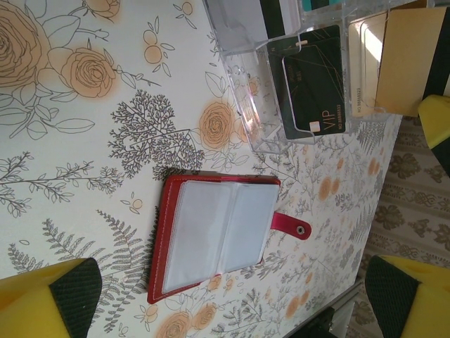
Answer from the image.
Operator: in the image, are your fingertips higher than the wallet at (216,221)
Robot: no
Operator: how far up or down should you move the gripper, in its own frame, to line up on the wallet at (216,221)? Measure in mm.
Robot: 79 down
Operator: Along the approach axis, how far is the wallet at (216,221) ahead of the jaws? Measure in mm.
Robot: 133
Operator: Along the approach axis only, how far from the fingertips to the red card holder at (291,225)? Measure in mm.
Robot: 192
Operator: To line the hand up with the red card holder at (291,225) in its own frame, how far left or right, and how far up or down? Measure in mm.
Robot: 73 right, then 128 down
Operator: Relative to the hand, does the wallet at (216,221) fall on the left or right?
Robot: left
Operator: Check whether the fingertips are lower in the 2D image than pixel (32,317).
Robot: no
